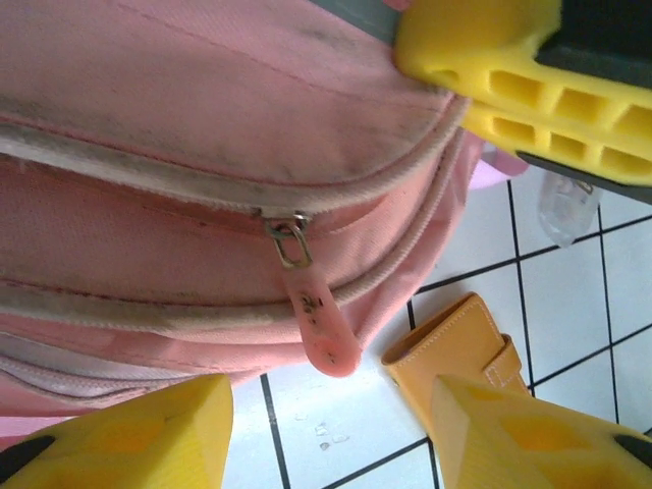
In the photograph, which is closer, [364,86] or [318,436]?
[364,86]

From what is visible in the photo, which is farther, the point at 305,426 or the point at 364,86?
the point at 305,426

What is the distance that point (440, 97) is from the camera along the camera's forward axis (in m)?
0.09

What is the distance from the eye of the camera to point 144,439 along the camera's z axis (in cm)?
7.2

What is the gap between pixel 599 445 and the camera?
63 mm

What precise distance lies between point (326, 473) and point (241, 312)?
0.608 ft

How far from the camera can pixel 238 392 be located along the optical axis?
0.696ft

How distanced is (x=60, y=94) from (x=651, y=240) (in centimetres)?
45.5

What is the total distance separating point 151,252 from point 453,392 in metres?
0.07

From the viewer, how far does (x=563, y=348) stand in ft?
1.05

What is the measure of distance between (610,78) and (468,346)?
0.694 ft

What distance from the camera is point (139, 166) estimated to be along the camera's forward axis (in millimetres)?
70

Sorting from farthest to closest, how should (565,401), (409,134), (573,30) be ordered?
1. (565,401)
2. (409,134)
3. (573,30)

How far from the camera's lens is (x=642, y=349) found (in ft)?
1.21

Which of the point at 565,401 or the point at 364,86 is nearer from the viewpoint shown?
the point at 364,86

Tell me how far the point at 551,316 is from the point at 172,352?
294 mm

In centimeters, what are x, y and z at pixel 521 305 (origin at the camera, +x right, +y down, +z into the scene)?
(14.6, 4.3, 29.8)

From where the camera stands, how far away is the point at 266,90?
0.08 m

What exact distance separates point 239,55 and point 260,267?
0.151 feet

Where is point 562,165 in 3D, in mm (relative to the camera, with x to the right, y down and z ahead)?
(61, -21, 101)

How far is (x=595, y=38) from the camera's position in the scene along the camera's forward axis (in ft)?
0.20

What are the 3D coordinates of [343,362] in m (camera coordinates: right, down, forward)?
(0.005, 0.027, 0.095)

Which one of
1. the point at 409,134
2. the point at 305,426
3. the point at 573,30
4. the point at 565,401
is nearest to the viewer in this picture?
the point at 573,30
